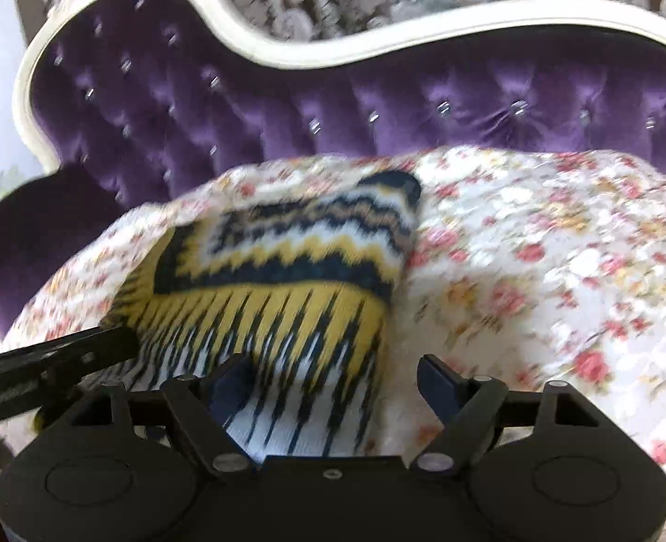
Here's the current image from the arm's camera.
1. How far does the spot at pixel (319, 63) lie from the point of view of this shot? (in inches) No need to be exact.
Somewhere near 17 in.
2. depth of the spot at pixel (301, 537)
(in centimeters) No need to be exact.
It's 4 cm away.
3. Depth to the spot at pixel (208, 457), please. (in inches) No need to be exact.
About 2 in from the camera.
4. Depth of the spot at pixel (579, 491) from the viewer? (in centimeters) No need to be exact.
I'd say 4 cm.
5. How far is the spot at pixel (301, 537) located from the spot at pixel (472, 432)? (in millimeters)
Straight line: 42 mm.
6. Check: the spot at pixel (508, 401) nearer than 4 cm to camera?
Nope
